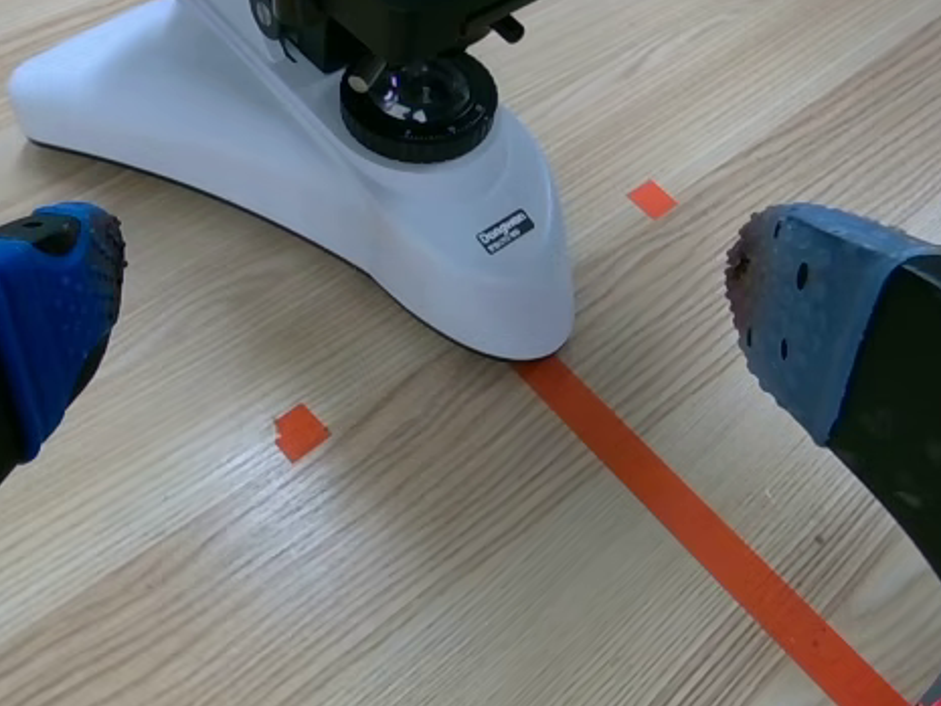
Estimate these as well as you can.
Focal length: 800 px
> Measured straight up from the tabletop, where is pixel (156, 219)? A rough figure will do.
It's 0 cm up.
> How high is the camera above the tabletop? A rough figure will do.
The camera is at 30 cm.
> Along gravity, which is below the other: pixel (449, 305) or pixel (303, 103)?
It's pixel (449, 305).
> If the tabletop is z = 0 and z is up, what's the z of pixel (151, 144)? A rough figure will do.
It's 4 cm up.
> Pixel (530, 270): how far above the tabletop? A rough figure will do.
Its height is 5 cm.
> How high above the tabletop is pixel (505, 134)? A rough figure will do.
Its height is 7 cm.
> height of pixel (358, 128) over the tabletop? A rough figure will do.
It's 8 cm up.
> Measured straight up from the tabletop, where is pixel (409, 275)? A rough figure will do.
Its height is 4 cm.
